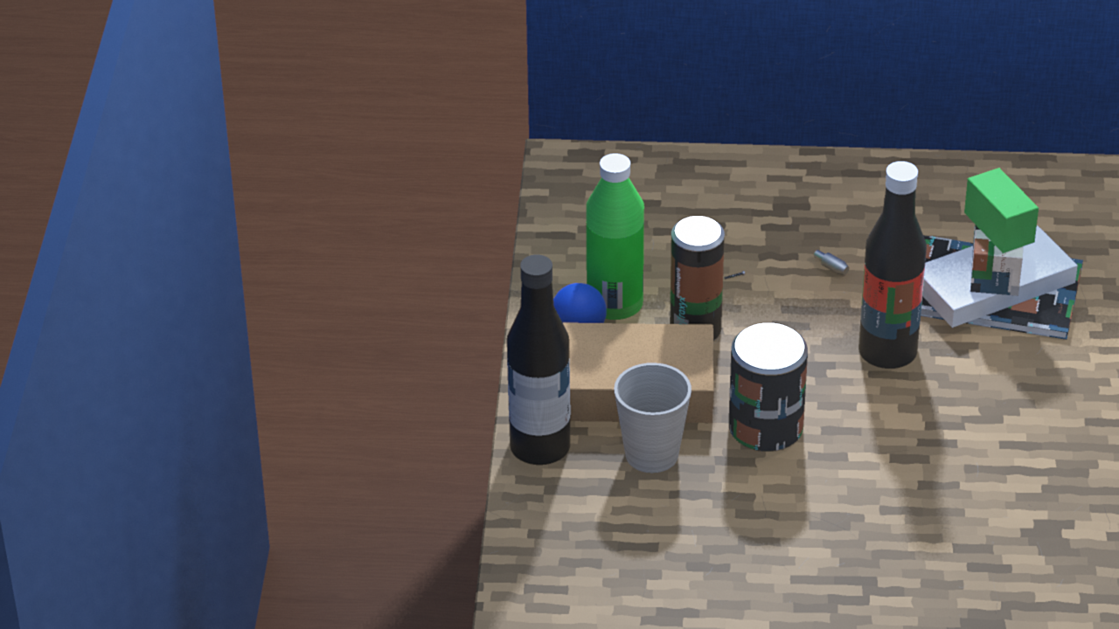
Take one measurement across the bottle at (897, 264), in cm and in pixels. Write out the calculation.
Physical size ≈ 5.8 cm
Edges: (865, 262), (924, 267)
Apparent size = √((924 - 865)² + (267 - 262)²) = 59 px
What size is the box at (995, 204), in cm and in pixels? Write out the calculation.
Physical size ≈ 9.1 cm
Edges: (970, 177), (1032, 243)
Apparent size = √((1032 - 970)² + (243 - 177)²) = 91 px
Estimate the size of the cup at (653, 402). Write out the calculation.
Physical size ≈ 10.6 cm
Edges: (653, 362), (653, 472)
Apparent size = 472 - 362 = 110 px
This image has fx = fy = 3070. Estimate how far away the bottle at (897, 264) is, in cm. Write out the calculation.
Distance from the camera = focal length × physical size / apparent size = 3070 × 5.8 / 59 = 301.8 cm
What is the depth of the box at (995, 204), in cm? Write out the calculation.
Distance from the camera = focal length × physical size / apparent size = 3070 × 9.1 / 91 = 307.0 cm
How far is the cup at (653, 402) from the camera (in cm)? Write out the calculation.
Distance from the camera = focal length × physical size / apparent size = 3070 × 10.6 / 110 = 295.8 cm
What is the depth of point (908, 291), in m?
3.038
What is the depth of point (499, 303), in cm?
421.2
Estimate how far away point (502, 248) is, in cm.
430.1
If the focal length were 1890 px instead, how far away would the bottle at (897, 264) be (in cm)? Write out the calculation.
Distance from the camera = focal length × physical size / apparent size = 1890 × 5.8 / 59 = 185.8 cm
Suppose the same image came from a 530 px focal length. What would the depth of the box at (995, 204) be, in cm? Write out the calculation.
Distance from the camera = focal length × physical size / apparent size = 530 × 9.1 / 91 = 53.0 cm
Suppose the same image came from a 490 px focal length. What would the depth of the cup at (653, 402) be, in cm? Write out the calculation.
Distance from the camera = focal length × physical size / apparent size = 490 × 10.6 / 110 = 47.2 cm
